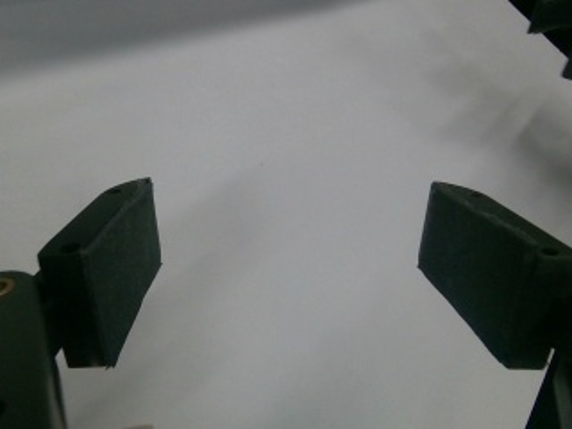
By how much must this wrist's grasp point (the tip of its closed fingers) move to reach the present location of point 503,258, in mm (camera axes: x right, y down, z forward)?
(41, 7, -29)

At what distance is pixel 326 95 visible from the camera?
24.0cm

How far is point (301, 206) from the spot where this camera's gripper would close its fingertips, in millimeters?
79

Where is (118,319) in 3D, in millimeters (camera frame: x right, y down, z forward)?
(-35, 22, 80)

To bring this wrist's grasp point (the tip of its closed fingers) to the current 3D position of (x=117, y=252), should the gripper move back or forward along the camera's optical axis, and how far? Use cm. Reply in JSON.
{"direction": "back", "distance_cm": 3.3}

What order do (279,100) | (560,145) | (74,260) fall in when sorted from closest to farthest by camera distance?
(74,260), (279,100), (560,145)

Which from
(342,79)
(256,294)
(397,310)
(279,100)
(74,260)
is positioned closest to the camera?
(74,260)

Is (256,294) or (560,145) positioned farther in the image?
(560,145)

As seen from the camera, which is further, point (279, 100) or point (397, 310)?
point (279, 100)

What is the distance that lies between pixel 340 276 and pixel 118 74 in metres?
0.141

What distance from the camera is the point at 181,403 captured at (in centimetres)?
12.7

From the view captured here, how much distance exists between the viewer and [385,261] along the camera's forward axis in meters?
0.198

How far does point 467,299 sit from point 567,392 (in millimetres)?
26

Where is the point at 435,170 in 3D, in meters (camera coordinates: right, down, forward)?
(0.096, -0.028, 0.255)

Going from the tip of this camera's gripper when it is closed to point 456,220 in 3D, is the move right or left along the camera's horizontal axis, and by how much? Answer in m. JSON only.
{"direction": "right", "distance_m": 0.037}

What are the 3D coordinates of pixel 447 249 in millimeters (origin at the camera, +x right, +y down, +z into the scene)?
(40, 9, 99)

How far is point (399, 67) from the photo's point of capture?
0.974 ft

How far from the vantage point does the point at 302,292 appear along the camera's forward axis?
0.169 meters

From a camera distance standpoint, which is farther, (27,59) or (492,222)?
(27,59)

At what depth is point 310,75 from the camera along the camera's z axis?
0.796ft

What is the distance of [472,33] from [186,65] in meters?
0.323

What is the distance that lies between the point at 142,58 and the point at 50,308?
156 millimetres

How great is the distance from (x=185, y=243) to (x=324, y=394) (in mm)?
80

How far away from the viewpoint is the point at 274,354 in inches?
5.89

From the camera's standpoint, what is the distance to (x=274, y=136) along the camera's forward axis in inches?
8.07

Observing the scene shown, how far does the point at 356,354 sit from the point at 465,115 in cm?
22.4

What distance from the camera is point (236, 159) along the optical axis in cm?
18.7
